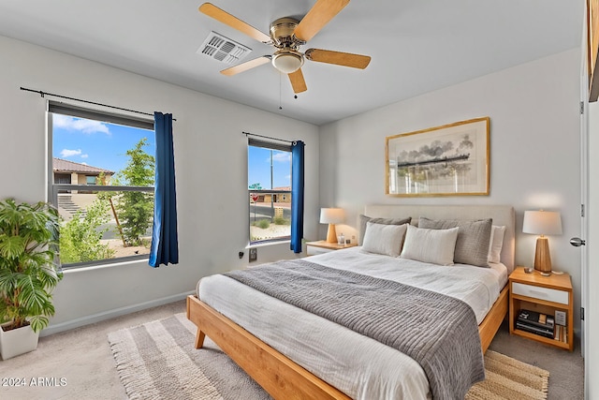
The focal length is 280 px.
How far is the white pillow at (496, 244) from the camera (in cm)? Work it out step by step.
Edges: (499, 225), (493, 263)
True size ≈ 37.0 cm
Apparent size = sqrt((499 - 493)^2 + (263 - 225)^2) = 38 px
Distance = focal length * true size / apparent size = 280 * 37.0 / 38 = 272.6 cm
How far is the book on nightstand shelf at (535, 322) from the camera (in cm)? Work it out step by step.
Edges: (516, 317), (554, 328)
True size ≈ 34.2 cm
Apparent size = sqrt((554 - 516)^2 + (328 - 317)^2) = 40 px
Distance = focal length * true size / apparent size = 280 * 34.2 / 40 = 239.4 cm
